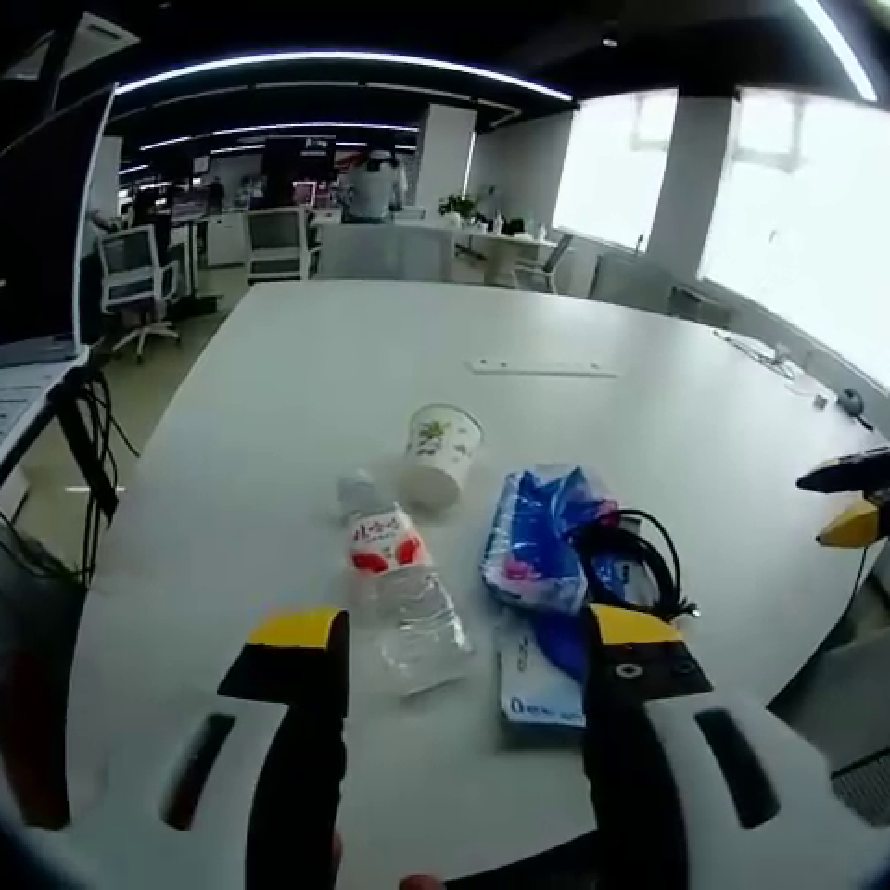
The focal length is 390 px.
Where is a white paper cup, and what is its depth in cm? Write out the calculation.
Pixel: (444, 434)
Opposite edges: (418, 502), (456, 406)
Apparent span = √((456 - 418)² + (502 - 406)²) = 103 px
Real span ≈ 9.7 cm
Depth = focal length · real span / apparent span = 390 · 9.7 / 103 = 36.7 cm
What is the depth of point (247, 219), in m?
2.055
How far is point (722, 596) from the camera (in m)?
0.298
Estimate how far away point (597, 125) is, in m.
3.093
